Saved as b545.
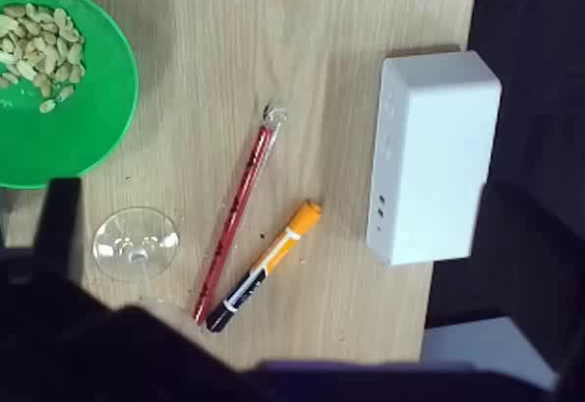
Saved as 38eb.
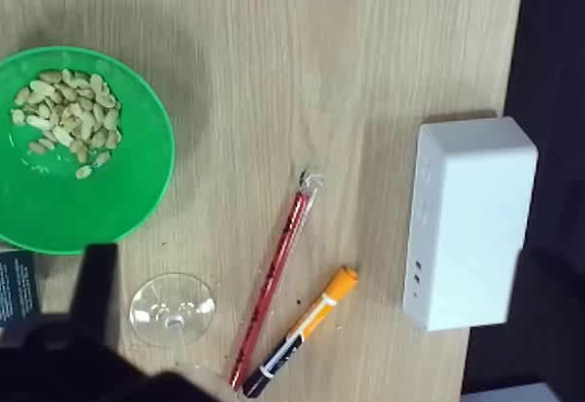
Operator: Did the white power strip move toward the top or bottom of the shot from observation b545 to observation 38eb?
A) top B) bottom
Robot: B) bottom
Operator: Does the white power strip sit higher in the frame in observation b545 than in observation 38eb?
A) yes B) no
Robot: A) yes
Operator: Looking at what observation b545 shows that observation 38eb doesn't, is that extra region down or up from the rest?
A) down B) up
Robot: A) down
